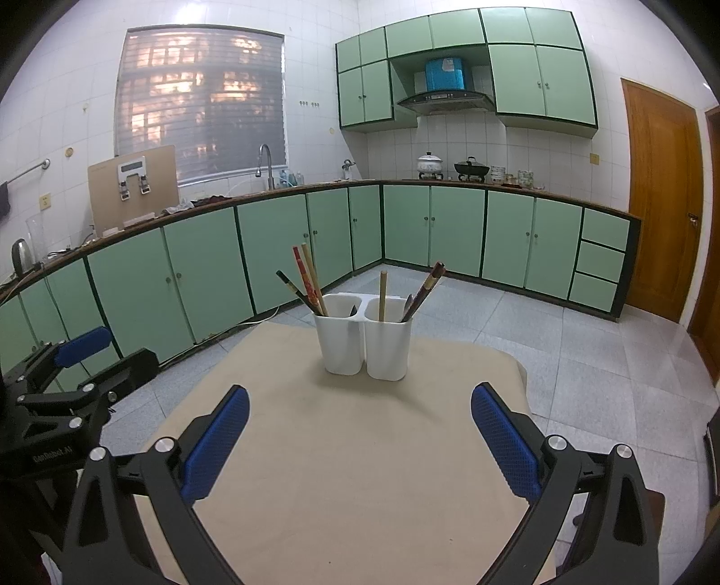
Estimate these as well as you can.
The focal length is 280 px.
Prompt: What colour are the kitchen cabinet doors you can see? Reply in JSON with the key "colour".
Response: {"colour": "light green"}

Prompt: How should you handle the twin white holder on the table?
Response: Grip gently and keep it upright.

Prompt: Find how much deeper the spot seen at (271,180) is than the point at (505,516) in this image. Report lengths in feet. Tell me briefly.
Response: 5.4 feet.

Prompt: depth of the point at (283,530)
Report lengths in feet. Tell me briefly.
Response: Somewhere near 0.7 feet.

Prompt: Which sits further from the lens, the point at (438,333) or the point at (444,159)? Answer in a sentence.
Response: The point at (444,159) is farther.

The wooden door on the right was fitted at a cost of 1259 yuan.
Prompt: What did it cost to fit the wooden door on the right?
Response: Fitting the wooden door cost 1259 yuan.

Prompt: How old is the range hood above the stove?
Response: I can't tell the range hood's age from the photo.

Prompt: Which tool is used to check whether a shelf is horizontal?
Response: A spirit level.

